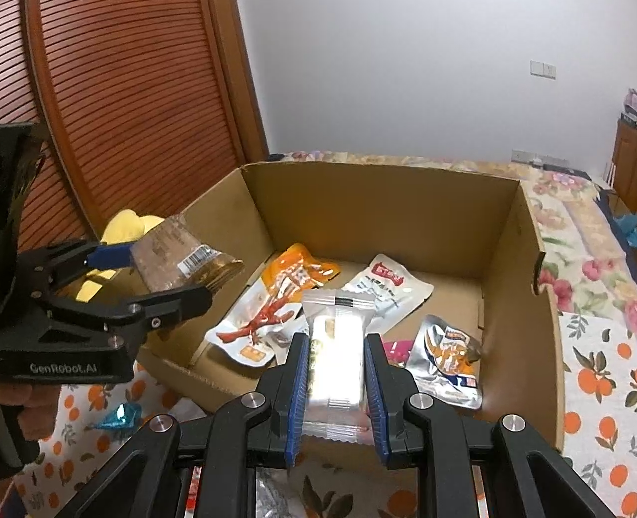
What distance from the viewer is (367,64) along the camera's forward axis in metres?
1.614

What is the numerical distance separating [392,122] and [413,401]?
6.663 ft

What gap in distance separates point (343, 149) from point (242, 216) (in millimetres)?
1900

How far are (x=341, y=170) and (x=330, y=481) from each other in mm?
278

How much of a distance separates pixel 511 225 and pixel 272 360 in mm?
249

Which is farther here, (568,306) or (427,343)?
(568,306)

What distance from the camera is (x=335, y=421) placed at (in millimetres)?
97

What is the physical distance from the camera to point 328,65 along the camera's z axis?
1.702 meters

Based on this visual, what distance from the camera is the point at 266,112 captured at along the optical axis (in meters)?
2.089

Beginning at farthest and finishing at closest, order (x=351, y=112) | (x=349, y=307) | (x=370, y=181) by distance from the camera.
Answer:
(x=351, y=112) > (x=370, y=181) > (x=349, y=307)

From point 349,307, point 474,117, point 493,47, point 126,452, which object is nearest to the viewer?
point 126,452

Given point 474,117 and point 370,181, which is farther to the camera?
point 474,117

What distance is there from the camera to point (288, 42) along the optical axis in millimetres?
1667

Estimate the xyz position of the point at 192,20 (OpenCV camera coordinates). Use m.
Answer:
(-0.481, -0.878, 0.801)

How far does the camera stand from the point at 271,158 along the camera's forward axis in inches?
48.26

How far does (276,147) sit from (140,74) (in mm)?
1606

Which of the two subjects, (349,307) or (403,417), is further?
(349,307)

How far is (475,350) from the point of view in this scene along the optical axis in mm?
232

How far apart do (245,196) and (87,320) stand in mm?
267

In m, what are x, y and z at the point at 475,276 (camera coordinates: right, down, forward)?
(0.171, 0.019, 0.303)

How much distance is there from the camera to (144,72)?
2.356ft

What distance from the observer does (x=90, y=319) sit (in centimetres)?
10.7

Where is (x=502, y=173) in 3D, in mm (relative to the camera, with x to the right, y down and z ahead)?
(740, -351, 1043)
